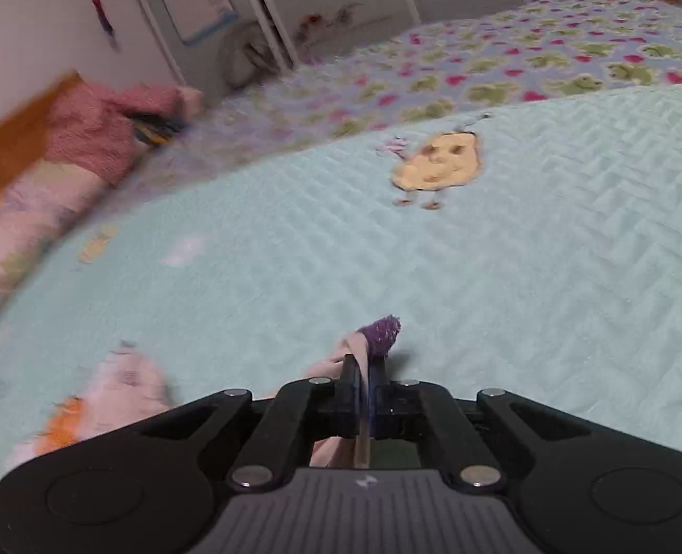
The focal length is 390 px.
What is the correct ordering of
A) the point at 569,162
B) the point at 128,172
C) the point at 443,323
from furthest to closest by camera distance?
the point at 128,172, the point at 569,162, the point at 443,323

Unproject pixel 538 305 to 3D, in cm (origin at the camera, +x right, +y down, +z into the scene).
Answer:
(8.6, 1.3, 15.4)

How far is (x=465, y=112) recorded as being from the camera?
33.3 centimetres

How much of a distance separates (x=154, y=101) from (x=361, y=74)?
77.8 centimetres

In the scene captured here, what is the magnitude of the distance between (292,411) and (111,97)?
127.7cm

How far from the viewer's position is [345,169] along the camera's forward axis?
0.341 meters

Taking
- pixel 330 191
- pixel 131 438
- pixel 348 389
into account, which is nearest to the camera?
pixel 131 438

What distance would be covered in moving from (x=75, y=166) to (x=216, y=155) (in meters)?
0.607

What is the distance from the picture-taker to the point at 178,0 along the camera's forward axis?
1.646 m

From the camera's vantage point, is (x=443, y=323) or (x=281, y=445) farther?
(x=443, y=323)

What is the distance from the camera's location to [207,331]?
0.245m

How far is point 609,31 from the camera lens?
1.321 feet

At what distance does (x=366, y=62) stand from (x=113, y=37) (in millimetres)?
1797

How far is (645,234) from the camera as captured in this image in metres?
0.149

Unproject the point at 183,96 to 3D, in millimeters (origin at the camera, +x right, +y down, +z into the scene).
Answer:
(-550, -610, 1150)

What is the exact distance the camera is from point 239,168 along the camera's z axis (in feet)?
1.615

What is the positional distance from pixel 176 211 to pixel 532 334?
1.491ft

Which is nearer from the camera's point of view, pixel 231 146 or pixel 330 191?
pixel 330 191

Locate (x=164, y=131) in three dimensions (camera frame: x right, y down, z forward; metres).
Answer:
(-0.571, -0.456, 1.087)

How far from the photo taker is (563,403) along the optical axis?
11.8 cm

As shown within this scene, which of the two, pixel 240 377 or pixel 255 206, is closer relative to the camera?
pixel 240 377

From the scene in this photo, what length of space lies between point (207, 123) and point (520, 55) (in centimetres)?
83.5

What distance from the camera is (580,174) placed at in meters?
0.203
